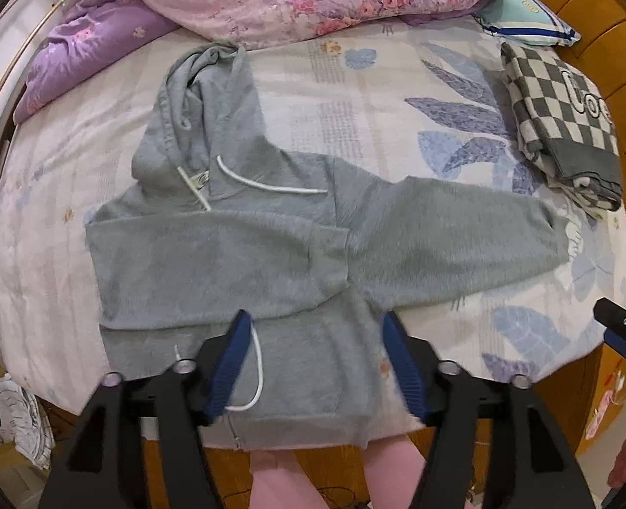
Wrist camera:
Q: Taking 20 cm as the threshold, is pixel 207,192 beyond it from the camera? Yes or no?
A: yes
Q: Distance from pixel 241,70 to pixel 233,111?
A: 9.8 cm
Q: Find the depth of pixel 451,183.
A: 36.2 cm
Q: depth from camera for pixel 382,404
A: 33.2 cm
